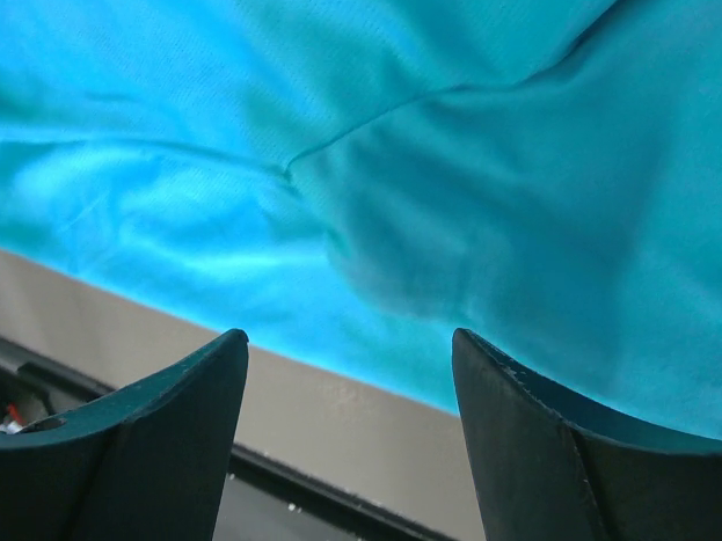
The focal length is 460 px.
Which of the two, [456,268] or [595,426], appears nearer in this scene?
[595,426]

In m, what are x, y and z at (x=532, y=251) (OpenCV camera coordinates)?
(0.058, -0.006, 0.153)

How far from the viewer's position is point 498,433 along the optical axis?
0.10m

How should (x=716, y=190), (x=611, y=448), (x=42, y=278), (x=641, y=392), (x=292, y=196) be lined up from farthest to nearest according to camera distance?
(x=42, y=278) > (x=292, y=196) > (x=641, y=392) > (x=716, y=190) > (x=611, y=448)

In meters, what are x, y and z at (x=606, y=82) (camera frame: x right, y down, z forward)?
(0.068, -0.052, 0.124)

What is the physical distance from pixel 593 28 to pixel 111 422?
0.14 m

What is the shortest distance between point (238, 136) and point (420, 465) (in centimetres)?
17.9

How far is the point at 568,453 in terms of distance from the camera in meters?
0.07

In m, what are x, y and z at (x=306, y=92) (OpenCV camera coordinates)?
(-0.019, -0.061, 0.155)

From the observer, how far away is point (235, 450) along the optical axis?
1.024 feet

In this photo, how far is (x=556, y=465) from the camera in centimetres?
7.3

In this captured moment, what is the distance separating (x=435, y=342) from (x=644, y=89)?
0.368 feet

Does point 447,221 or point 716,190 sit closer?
point 716,190

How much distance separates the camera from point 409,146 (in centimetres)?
15.5

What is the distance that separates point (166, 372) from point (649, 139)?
0.459ft

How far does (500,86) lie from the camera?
0.14 meters

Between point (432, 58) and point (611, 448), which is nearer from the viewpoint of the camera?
point (611, 448)

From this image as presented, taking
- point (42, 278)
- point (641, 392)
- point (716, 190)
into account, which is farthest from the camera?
point (42, 278)

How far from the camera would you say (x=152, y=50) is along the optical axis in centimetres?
17.9

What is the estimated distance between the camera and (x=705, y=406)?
148 millimetres

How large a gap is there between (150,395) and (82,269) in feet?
0.77

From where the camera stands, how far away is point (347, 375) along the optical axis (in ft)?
0.74

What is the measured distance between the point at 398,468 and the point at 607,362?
12.9 centimetres
